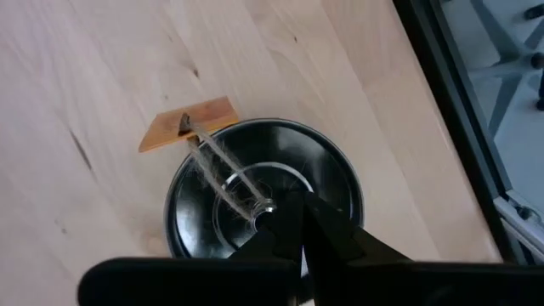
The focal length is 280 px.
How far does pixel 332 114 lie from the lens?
0.639 ft

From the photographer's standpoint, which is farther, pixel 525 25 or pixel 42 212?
pixel 525 25

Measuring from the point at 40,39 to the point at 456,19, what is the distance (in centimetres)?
27.7

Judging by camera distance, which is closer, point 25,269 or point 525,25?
point 25,269

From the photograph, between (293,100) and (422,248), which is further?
(422,248)

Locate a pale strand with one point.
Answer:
(231, 161)

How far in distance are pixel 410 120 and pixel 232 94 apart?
0.131m

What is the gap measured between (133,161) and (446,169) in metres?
0.228

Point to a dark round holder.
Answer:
[336, 173]

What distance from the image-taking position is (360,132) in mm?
199

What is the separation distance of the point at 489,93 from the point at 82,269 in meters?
0.316

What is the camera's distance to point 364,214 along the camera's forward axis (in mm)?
204

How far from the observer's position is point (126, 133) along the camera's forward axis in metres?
0.177

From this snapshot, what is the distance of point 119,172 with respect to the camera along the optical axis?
0.179 meters

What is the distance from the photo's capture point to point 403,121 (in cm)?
20.3

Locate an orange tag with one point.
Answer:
(190,123)

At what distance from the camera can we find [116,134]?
0.177 meters

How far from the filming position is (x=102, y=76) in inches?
6.78

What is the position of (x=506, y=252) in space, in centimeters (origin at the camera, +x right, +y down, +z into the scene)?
(19.1, 8.0, 22.4)

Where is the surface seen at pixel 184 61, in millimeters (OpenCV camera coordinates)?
(-59, -61, 178)
